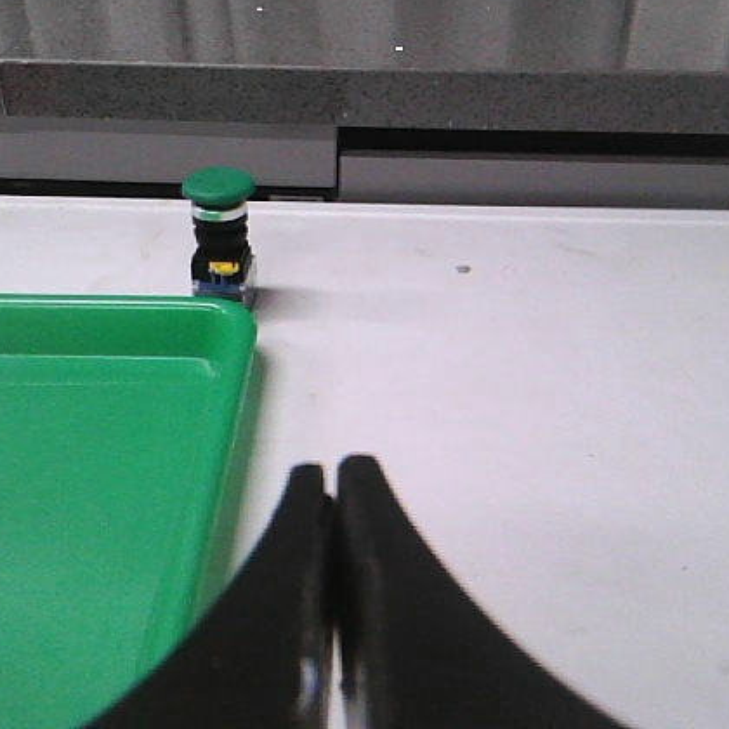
**Question:** How far should you strafe to line up with the green button (inches)?
**Answer:** Left 2.4 in

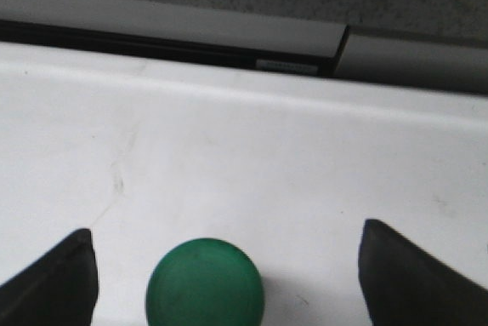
**Question:** How far should you strafe to line up with the green button (inches)?
**Answer:** Left 0.3 in

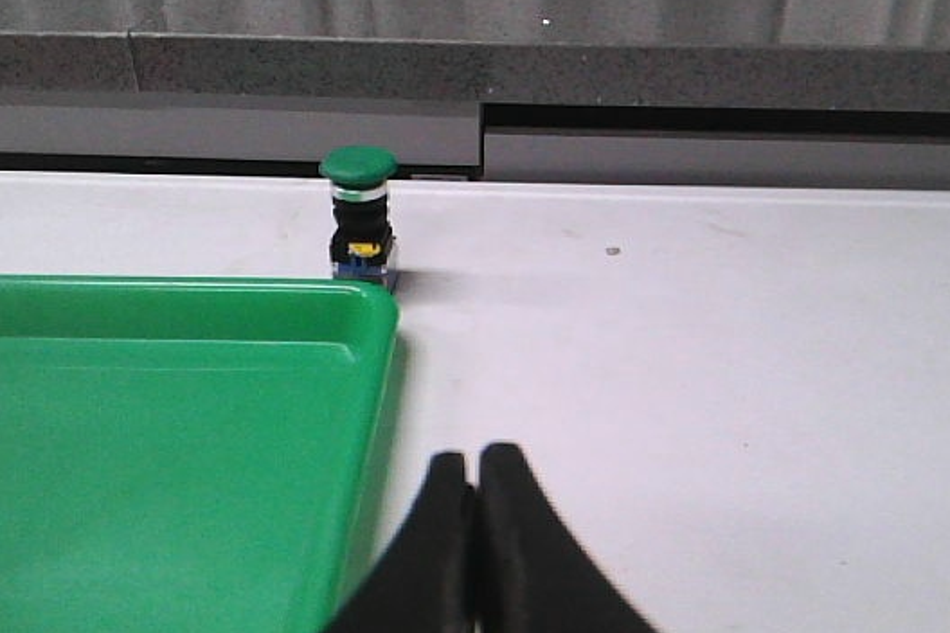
**Question:** How far should you strafe to line up with the green button (inches)?
**Answer:** Left 2.3 in

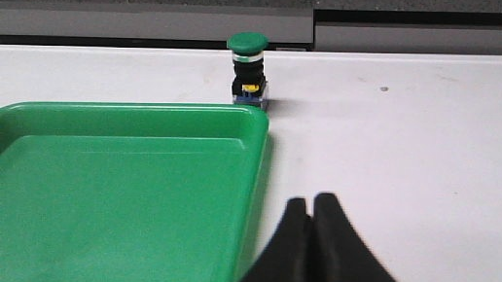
**Question:** How far should you strafe to line up with the green button (inches)?
**Answer:** Left 2.3 in

